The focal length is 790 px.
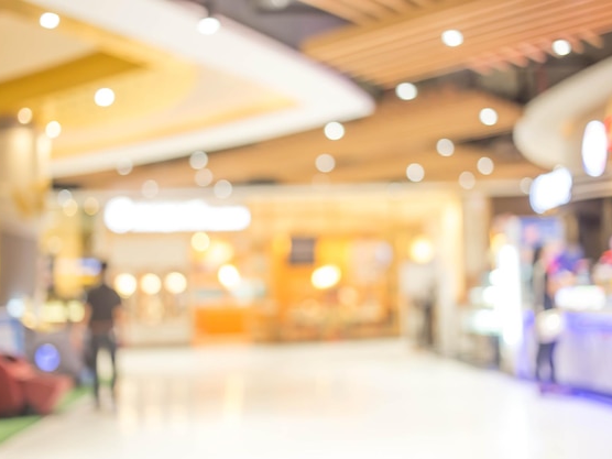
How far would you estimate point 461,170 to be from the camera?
16412mm

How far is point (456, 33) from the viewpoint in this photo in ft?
23.8

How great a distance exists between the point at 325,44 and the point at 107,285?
389 cm

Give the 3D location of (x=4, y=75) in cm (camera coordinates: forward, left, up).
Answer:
(1060, 407, 209)

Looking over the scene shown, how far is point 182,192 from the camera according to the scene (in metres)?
19.2

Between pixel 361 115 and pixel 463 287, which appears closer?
pixel 361 115

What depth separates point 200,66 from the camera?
32.1 ft

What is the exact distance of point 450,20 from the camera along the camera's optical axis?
685cm

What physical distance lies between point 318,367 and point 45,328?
4.99 metres

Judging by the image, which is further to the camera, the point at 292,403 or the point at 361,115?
the point at 361,115

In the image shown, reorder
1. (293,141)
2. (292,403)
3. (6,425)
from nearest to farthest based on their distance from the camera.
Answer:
(6,425) < (292,403) < (293,141)

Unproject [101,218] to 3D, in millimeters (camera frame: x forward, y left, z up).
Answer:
(19803, 5158, 278)

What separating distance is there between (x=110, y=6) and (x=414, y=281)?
12.9 meters

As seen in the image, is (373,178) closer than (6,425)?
No

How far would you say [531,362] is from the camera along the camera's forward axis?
36.3ft

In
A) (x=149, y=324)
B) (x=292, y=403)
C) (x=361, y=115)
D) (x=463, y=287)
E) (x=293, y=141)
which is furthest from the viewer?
(x=149, y=324)

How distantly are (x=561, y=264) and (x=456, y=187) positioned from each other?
27.0 ft

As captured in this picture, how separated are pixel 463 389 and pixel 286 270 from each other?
412 inches

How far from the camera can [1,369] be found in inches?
318

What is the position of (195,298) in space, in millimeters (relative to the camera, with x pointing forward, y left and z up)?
(20219, 2850, -1786)

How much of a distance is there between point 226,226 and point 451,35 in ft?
43.3

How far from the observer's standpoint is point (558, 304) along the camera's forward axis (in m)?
9.86

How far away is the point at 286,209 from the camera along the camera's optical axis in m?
20.4
